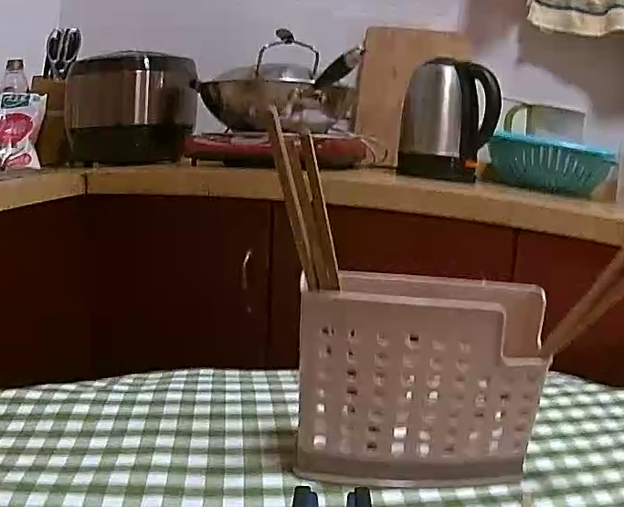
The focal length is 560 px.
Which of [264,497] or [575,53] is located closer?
[264,497]

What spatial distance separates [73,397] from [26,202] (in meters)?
0.425

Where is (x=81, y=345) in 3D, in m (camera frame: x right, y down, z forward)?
(-0.424, 0.155, 0.966)

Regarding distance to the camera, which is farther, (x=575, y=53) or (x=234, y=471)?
(x=575, y=53)

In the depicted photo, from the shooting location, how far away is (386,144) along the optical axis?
1.280 m

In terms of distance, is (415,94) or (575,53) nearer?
(415,94)

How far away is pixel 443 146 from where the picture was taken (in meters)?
0.973

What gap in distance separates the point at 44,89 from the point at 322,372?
3.701 ft

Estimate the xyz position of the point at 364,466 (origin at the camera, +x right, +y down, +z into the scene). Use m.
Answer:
(0.038, 0.153, 0.387)

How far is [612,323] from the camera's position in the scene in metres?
0.753

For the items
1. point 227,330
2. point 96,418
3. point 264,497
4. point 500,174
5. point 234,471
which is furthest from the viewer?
point 500,174

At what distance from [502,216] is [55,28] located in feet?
4.807

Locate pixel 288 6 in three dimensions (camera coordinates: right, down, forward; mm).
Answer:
(-64, -642, 1360)

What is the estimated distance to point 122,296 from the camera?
0.964 metres

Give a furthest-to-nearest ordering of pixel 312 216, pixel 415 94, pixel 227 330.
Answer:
pixel 415 94, pixel 227 330, pixel 312 216

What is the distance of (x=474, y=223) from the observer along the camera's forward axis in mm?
785

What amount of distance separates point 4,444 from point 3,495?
8.2 centimetres

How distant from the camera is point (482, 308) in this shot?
0.359m

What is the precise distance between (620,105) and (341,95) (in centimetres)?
68.2

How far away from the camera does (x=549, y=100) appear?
48.49 inches

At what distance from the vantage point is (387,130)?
129.6 centimetres

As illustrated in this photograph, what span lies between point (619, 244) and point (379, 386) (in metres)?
0.532

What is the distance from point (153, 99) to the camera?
1.066m
